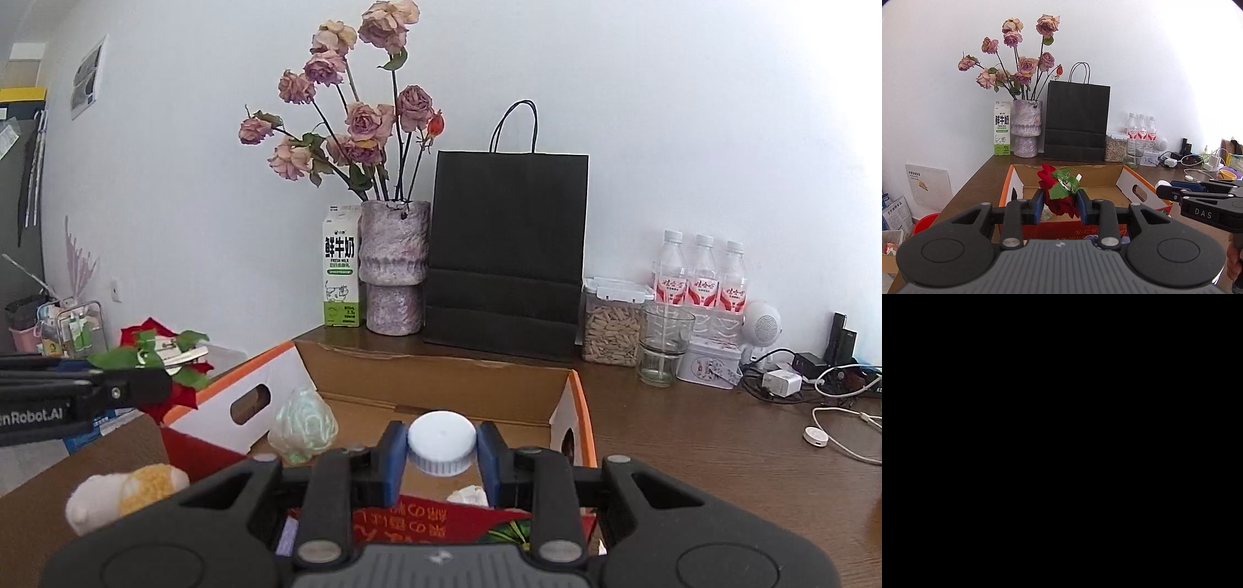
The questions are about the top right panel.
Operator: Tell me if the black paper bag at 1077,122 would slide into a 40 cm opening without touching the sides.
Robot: yes
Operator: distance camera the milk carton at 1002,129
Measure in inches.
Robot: 27.1
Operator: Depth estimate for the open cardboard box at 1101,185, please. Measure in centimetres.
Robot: 49.7
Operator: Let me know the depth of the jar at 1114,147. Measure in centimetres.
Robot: 71.9
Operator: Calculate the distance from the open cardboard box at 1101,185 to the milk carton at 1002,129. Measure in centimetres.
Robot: 46.6
